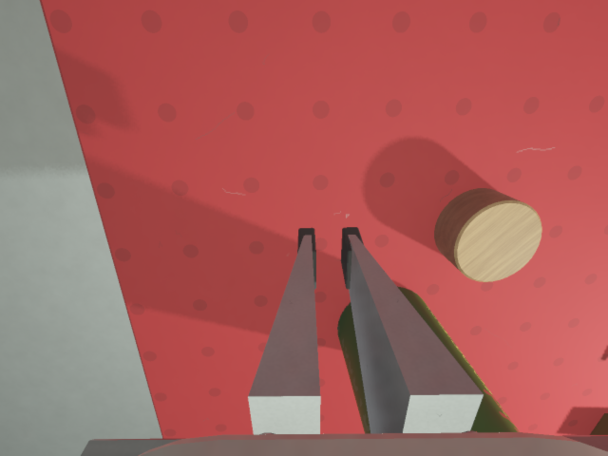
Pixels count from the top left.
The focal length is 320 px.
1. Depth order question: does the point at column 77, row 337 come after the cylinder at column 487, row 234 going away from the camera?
Yes.
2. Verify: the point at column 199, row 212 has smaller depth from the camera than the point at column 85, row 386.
Yes.
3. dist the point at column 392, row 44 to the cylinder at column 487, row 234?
11.4 centimeters.
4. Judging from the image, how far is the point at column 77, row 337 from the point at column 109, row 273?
33.4 centimeters.
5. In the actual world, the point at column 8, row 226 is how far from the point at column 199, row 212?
125.3 centimeters.
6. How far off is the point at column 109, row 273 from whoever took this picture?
114.6 centimeters.
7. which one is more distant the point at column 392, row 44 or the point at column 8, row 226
The point at column 8, row 226.
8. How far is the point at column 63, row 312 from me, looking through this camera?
118.9 centimeters.
